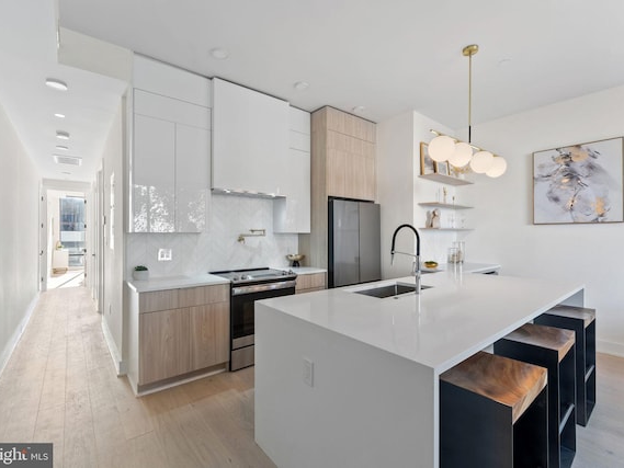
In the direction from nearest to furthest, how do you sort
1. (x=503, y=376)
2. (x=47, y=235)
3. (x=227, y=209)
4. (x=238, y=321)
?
(x=503, y=376) < (x=238, y=321) < (x=227, y=209) < (x=47, y=235)

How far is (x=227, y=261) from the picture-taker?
3480 mm

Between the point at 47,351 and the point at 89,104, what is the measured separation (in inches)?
103

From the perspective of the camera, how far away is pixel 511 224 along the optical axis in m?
3.98

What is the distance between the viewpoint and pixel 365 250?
395 cm

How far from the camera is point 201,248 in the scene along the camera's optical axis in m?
3.29

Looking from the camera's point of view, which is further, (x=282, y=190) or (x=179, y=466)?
(x=282, y=190)

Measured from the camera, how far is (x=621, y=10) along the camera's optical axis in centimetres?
203

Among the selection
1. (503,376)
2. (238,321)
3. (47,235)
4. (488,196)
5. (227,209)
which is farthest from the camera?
(47,235)

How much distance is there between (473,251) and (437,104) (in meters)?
2.13

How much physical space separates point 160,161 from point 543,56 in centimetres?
347

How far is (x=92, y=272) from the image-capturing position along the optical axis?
6309 mm

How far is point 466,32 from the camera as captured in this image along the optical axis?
7.57ft

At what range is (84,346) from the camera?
3600 mm

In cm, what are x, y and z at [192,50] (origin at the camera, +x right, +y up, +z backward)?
(-99, 152, -263)

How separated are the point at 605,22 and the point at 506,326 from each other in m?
2.50

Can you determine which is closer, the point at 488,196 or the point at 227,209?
the point at 227,209

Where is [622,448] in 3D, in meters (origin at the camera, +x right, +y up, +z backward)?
(1.87, -1.29, -1.76)

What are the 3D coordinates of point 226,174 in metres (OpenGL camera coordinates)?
(-0.83, 0.58, -3.11)

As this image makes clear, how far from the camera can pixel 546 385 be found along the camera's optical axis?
1.31 metres

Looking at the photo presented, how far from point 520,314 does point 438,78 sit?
8.15ft

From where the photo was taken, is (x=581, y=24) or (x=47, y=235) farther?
(x=47, y=235)

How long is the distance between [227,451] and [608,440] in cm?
235
